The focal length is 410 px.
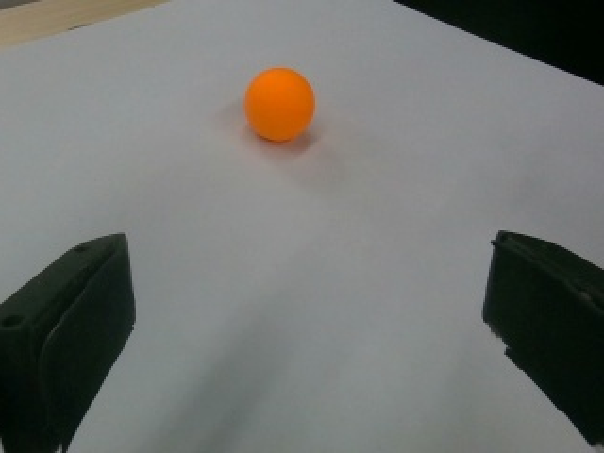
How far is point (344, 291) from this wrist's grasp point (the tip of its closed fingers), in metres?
0.074

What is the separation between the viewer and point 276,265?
7.30 inches

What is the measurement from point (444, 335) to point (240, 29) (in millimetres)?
275

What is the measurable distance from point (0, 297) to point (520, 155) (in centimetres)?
29.5

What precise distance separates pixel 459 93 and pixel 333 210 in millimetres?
169

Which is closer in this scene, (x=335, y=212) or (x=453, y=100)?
(x=335, y=212)

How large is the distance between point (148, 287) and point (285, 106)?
11.7 cm

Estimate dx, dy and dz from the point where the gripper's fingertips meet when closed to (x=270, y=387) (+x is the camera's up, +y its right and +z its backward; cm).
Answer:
(-5.2, -1.2, -3.6)

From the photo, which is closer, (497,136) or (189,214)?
(189,214)

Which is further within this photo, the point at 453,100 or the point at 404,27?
the point at 404,27

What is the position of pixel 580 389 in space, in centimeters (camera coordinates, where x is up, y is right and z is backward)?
(-2.4, 4.1, -6.4)

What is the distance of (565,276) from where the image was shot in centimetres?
6.8

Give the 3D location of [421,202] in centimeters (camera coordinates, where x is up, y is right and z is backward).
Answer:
(1.3, 6.5, -22.9)

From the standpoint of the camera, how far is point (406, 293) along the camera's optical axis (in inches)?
7.43

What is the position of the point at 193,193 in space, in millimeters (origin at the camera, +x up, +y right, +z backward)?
(17, -55, -204)

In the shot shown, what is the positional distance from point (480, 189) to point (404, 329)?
0.112 meters

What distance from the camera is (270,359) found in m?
0.157

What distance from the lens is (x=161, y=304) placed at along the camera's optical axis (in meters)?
0.162

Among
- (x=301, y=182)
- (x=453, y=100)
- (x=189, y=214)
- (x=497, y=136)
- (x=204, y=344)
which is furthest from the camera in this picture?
(x=453, y=100)

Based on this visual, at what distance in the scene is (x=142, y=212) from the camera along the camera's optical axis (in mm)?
191

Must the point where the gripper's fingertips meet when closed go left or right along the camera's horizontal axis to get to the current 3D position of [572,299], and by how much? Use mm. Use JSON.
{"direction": "right", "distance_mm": 41}

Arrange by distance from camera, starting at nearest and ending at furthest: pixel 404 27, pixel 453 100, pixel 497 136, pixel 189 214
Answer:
pixel 189 214, pixel 497 136, pixel 453 100, pixel 404 27

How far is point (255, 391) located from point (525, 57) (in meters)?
0.373

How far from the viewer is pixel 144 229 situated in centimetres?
18.4

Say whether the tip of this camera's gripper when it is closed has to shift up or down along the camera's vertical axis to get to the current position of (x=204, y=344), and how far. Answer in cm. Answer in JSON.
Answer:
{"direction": "down", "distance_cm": 3.8}

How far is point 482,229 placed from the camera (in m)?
0.225

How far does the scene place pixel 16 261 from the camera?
6.36 inches
